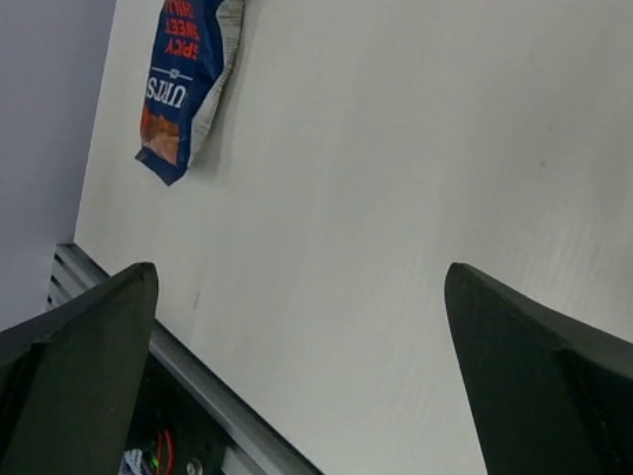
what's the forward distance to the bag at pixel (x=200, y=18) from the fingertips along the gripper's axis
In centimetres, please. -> It's 29.5 cm.
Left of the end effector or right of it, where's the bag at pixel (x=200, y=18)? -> The answer is left.
